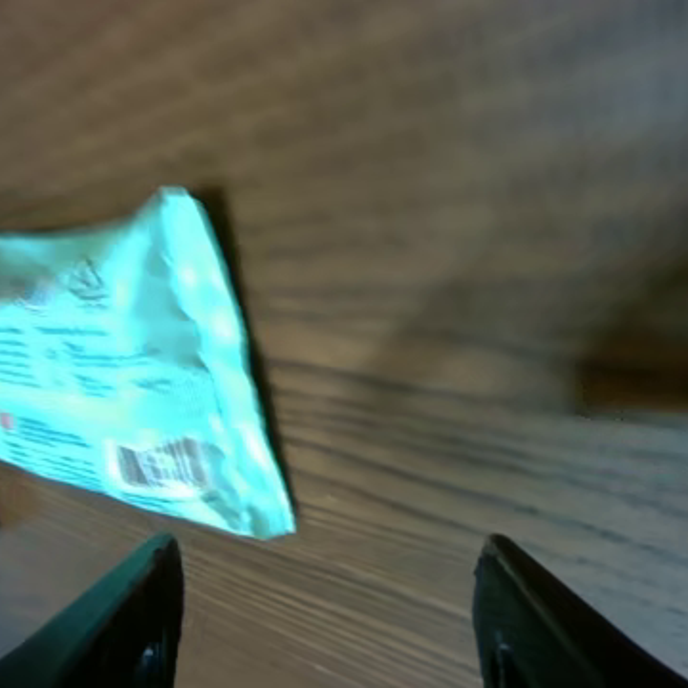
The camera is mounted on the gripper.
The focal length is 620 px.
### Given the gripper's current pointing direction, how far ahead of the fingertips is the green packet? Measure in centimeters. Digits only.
7.6

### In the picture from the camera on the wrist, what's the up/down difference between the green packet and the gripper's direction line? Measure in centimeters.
0.7 up

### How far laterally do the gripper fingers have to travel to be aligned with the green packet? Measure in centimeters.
6.6 left

